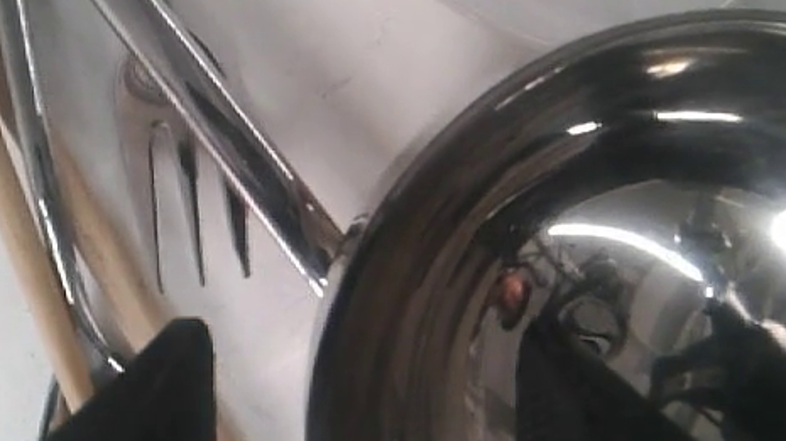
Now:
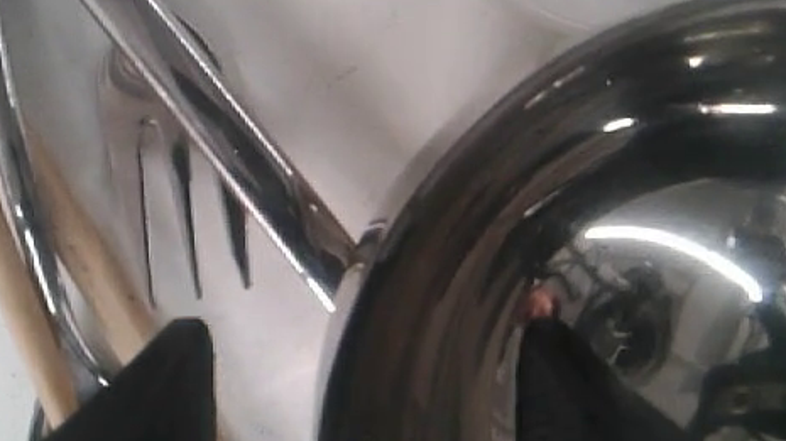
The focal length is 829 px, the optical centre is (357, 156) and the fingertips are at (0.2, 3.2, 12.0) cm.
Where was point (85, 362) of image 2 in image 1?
[97, 345]
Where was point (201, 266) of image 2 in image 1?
[206, 257]
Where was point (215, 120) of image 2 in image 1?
[222, 127]
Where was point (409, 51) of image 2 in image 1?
[396, 64]
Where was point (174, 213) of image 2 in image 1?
[182, 209]
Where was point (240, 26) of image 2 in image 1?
[246, 41]
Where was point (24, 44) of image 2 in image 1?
[50, 54]
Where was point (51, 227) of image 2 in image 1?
[70, 218]
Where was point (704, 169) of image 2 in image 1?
[652, 171]
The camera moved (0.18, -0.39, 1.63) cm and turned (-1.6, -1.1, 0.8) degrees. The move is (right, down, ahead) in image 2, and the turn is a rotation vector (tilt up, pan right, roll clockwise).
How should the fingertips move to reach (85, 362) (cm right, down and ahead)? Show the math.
Same point in image 1: (97, 345)
Lens distortion: small
Corrected for the turn = (97, 345) rotated by (1.6, 1.1, -0.8) degrees = (118, 323)
Disparity in y = 323 − 362 = -39 px
Pixels from centre = 323 − 156 = 167 px
Depth = (focal length × move down − pixels from centre × move ahead) ÷ disparity = (829 × (-0.39) − 167 × 1.63) ÷ (-39) = (-323.31 − 272.21) ÷ (-39) = -595.52 ÷ (-39) = 15.3 cm
Right of the camera = (x − centre x) × depth ÷ focal length = (85 − 357) × 15.3 ÷ 829 = -5.0 cm
Down from the camera = (y − centre y) × depth ÷ focal length = (362 − 156) × 15.3 ÷ 829 = 3.8 cm
From the fingertips = (right, down, depth) − fingertips = (-5.0, 3.8, 15.3) − (0.2, 3.2, 12.0) = (-5.2, 0.6, 3.3) cm
Between the fingers? no
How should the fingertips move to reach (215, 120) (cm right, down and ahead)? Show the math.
Same point in image 1: (222, 127)
Lens distortion: small
Corrected for the turn = (222, 127) rotated by (1.6, 1.1, -0.8) degrees = (238, 106)
Disparity in x = 238 − 215 = 23 px
Pixels from centre = 238 − 357 = -119 px
Depth = (focal length × move right − pixels from centre × move ahead) ÷ disparity = (829 × 0.18 − (-119) × 1.63) ÷ 23 = (149.22 − (-193.97)) ÷ 23 = 343.19 ÷ 23 = 14.9 cm
Right of the camera = (x − centre x) × depth ÷ focal length = (215 − 357) × 14.9 ÷ 829 = -2.6 cm
Down from the camera = (y − centre y) × depth ÷ focal length = (120 − 156) × 14.9 ÷ 829 = -0.6 cm
From the fingertips = (right, down, depth) − fingertips = (-2.6, -0.6, 14.9) − (0.2, 3.2, 12.0) = (-2.8, -3.8, 2.9) cm
Between the fingers? no
